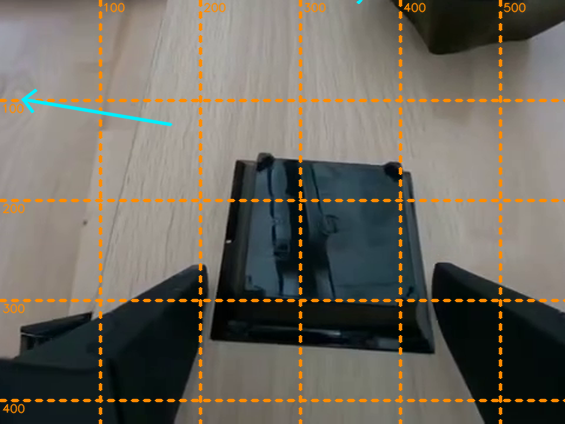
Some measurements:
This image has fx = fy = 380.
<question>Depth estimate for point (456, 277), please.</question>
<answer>3.7 inches</answer>
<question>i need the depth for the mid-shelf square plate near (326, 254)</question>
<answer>4.1 inches</answer>
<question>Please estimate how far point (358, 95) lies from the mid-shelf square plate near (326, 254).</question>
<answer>2.9 inches</answer>
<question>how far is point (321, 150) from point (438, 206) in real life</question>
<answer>1.7 inches</answer>
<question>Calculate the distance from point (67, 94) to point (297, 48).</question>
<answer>10.9 inches</answer>
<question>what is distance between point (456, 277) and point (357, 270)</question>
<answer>1.0 inches</answer>
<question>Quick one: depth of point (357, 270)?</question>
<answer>4.0 inches</answer>
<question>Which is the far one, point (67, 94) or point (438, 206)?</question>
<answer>Point (67, 94)</answer>
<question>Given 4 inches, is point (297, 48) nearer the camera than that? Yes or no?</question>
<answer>No</answer>
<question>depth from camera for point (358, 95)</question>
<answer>5.8 inches</answer>
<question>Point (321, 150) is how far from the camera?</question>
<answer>5.2 inches</answer>
